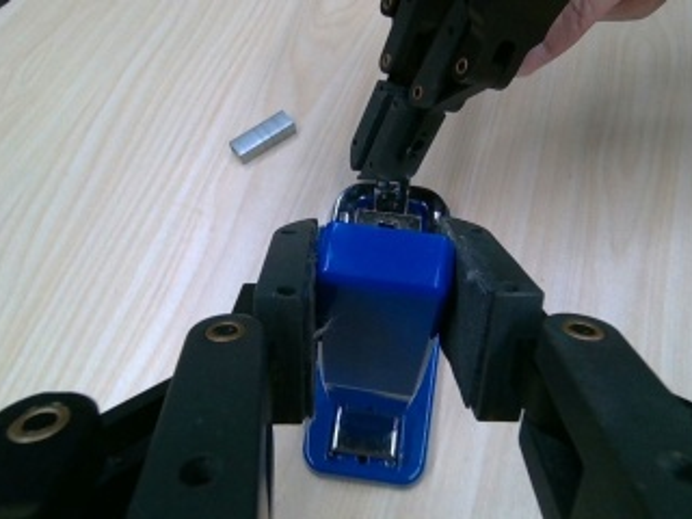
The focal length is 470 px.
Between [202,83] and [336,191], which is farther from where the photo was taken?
[202,83]

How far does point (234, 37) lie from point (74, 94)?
106 millimetres

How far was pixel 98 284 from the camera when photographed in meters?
0.234

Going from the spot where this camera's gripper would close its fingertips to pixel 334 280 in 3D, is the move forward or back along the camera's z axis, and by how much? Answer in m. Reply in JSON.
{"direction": "back", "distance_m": 0.034}

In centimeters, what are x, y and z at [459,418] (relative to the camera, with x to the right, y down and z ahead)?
(4.7, 6.6, 19.5)

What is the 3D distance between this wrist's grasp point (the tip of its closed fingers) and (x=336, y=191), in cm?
14.2

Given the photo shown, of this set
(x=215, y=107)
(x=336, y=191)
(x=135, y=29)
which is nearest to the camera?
(x=336, y=191)

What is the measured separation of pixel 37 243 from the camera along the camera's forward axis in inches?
9.71

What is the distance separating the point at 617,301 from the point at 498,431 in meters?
0.082

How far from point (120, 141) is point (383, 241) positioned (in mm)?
247

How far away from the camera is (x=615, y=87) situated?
266 mm

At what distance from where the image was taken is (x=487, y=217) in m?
0.235

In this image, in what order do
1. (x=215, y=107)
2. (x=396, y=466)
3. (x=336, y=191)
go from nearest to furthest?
(x=396, y=466) → (x=336, y=191) → (x=215, y=107)

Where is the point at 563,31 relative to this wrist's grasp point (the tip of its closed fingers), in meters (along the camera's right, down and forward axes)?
(0.063, -0.078, 0.044)

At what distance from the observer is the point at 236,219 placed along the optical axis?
244 millimetres

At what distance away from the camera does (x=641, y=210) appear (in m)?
0.231

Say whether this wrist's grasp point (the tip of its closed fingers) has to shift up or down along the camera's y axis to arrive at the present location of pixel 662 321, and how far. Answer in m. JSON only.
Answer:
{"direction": "down", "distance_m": 0.025}

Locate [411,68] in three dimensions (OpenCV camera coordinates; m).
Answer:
(0.027, -0.077, 0.189)

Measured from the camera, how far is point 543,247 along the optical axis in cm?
22.6

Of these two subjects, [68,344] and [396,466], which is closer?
[396,466]

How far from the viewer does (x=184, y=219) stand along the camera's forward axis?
24.6cm

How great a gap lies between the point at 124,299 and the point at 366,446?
0.136 metres

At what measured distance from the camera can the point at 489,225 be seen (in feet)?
0.764

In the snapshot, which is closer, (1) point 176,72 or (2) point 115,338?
(2) point 115,338

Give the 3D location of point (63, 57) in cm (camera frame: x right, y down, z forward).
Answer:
(-18.7, -13.4, 30.8)

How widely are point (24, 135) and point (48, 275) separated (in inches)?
4.03
